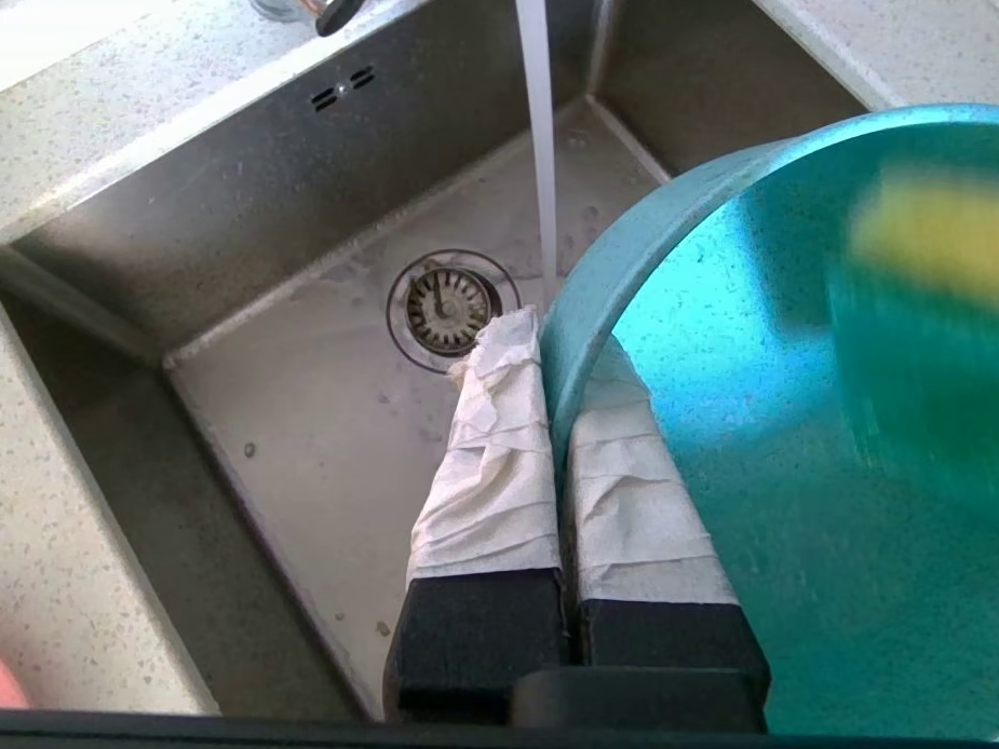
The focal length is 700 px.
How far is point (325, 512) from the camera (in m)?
0.560
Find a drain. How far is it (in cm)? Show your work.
Position in the image: (456, 288)
Edge pixels: (397, 345), (492, 260)
Size in the image = sqrt((492 - 397)**2 + (345 - 260)**2) = 127 px
Real size ~ 11.3 cm
Depth = focal length * real size / size in the image = 700 * 11.3 / 127 = 62.3 cm
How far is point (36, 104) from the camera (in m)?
0.428
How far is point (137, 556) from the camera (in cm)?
35.8
